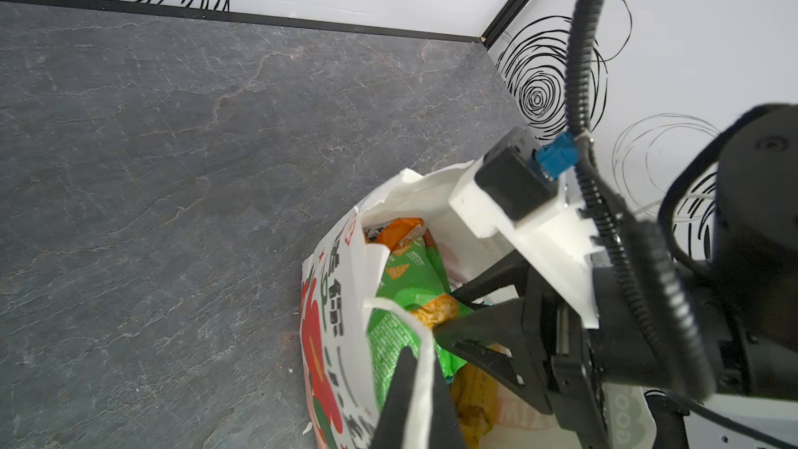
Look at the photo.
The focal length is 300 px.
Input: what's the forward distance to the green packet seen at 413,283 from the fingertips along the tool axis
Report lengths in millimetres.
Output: Approx. 107 millimetres
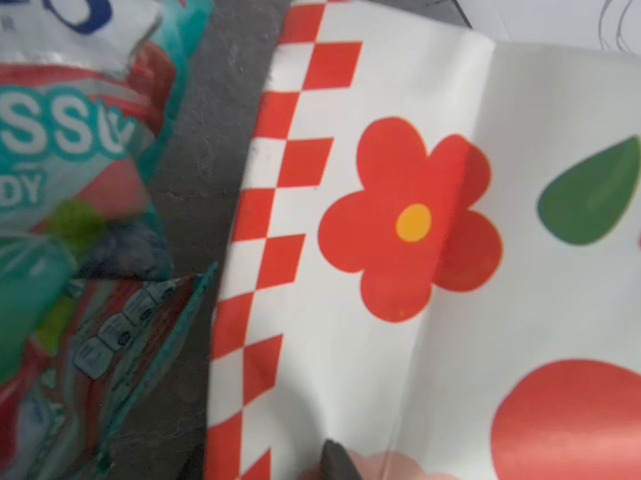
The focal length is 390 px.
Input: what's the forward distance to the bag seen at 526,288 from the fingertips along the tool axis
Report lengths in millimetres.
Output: Approx. 15 millimetres
